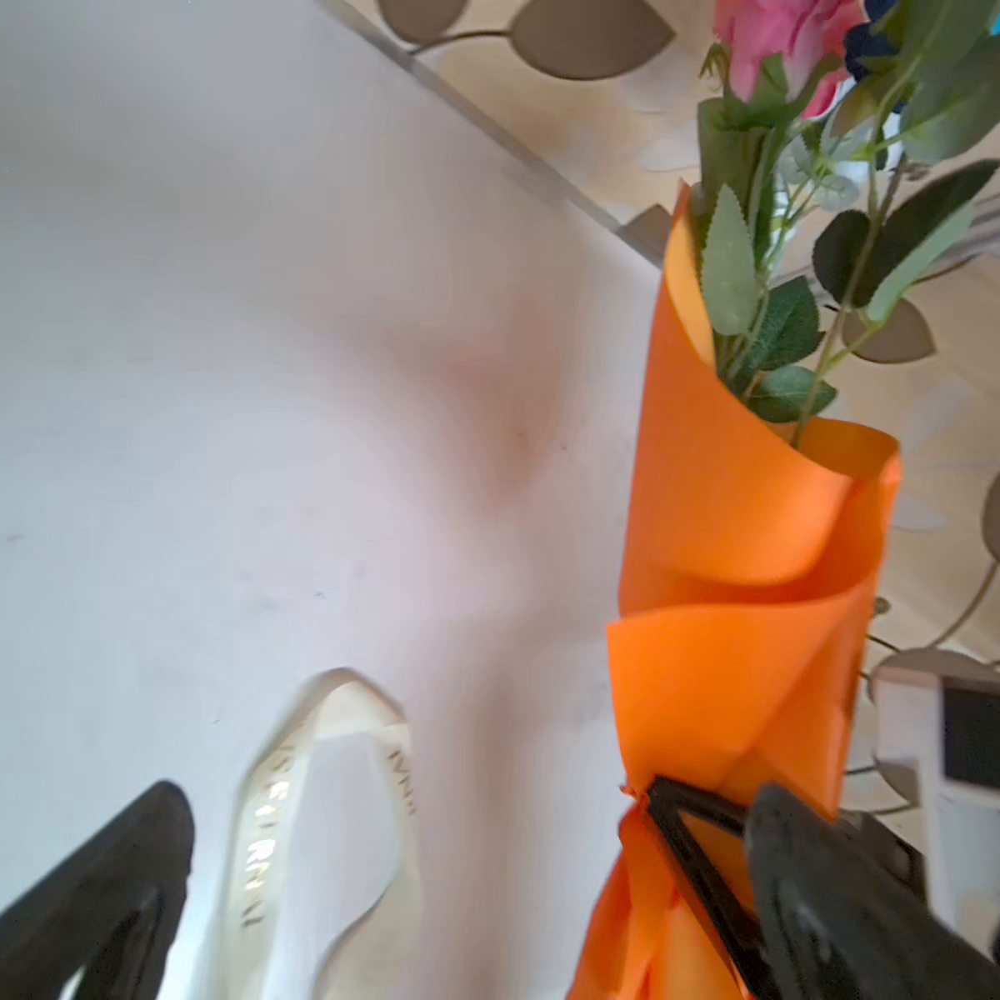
Prompt: left or right: which way does the orange wrapping paper @ (759, 522) go to reach the cream ribbon @ (342, 706)?
Response: left

Prompt: Relative to the photo, should the orange wrapping paper @ (759, 522) be pushed down or up so it arrives at the cream ribbon @ (342, 706)?
Response: down

Prompt: In this wrist-camera image, is the orange wrapping paper @ (759, 522) closer to the camera than the cream ribbon @ (342, 706) or farther from it?
Response: closer

